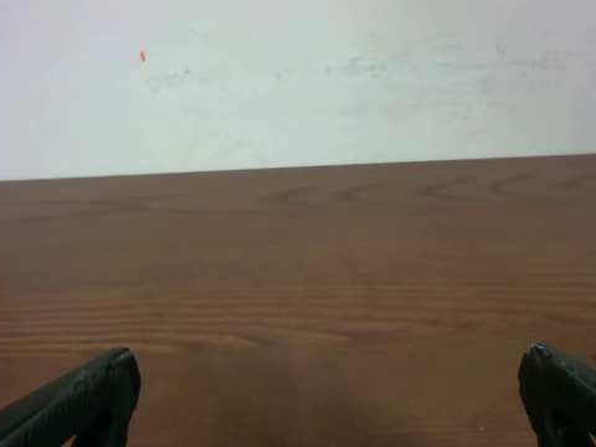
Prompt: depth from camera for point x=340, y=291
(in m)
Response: 0.364

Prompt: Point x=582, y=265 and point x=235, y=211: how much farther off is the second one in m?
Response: 0.120

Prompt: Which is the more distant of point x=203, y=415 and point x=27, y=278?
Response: point x=27, y=278

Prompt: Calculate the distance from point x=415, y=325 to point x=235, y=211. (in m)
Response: 0.260

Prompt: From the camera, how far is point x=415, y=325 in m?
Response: 0.323

